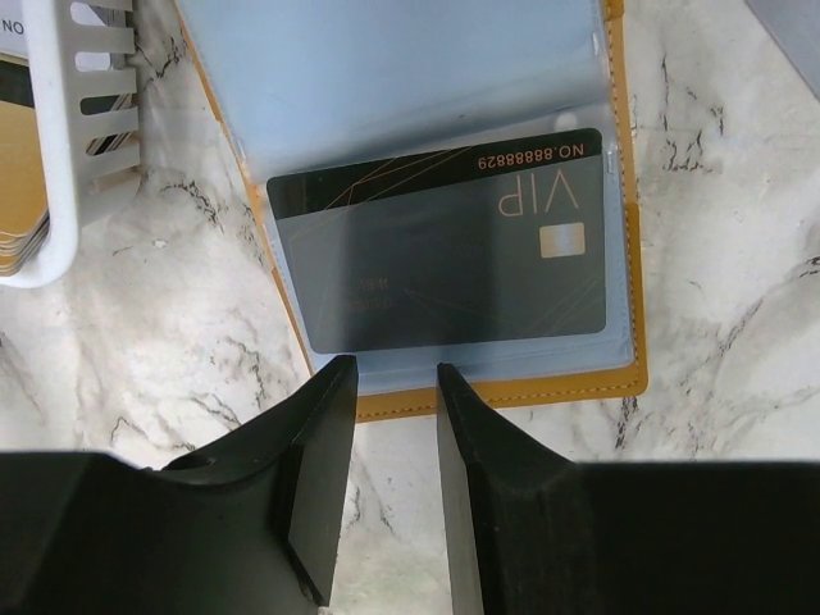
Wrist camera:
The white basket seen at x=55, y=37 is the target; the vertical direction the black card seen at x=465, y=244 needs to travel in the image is up.
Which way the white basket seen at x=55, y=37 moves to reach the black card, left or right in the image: right.
